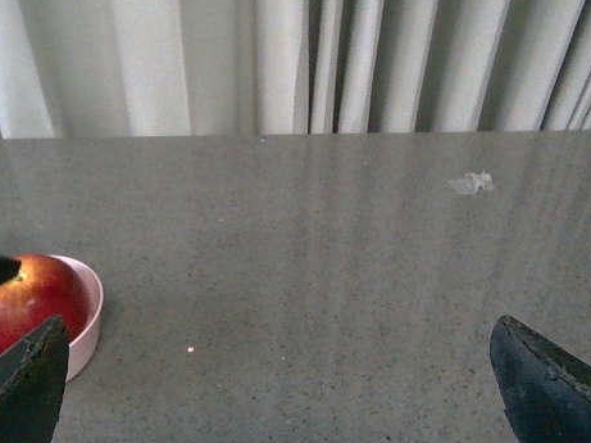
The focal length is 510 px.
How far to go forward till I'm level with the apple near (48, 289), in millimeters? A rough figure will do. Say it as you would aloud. One hundred ninety-six millimetres
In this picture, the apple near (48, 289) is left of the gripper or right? Left
